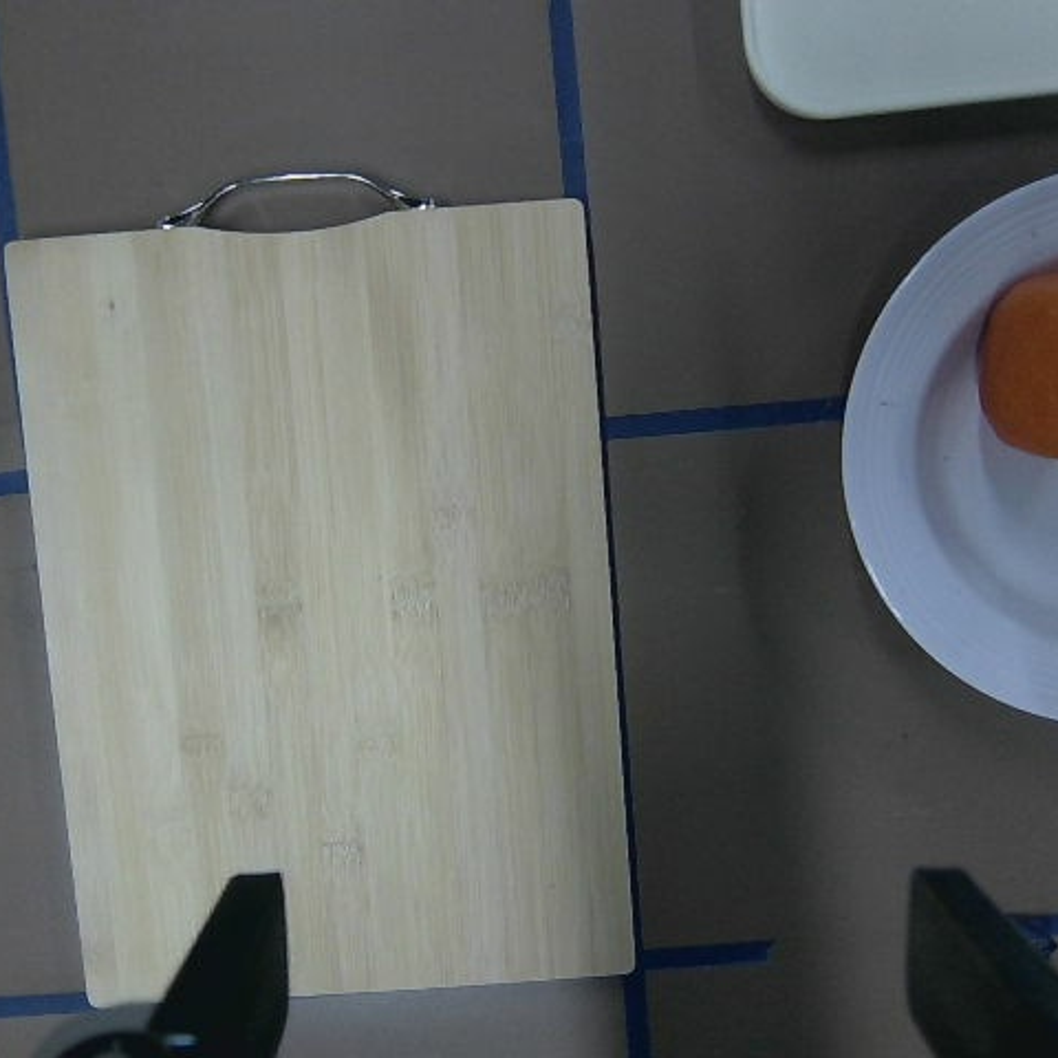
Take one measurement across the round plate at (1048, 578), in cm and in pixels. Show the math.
Physical size ≈ 20.9 cm
Edges: (1024, 188), (1024, 708)
Size in the image = 708 - 188 = 520 px
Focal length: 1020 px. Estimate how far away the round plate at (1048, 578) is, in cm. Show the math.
Distance = focal length × physical size / size in the image = 1020 × 20.9 / 520 = 41.0 cm
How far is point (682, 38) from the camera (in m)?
0.422
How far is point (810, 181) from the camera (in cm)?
42.8
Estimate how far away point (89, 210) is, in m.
0.430
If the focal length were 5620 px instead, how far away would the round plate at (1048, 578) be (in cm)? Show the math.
Distance = focal length × physical size / size in the image = 5620 × 20.9 / 520 = 225.9 cm
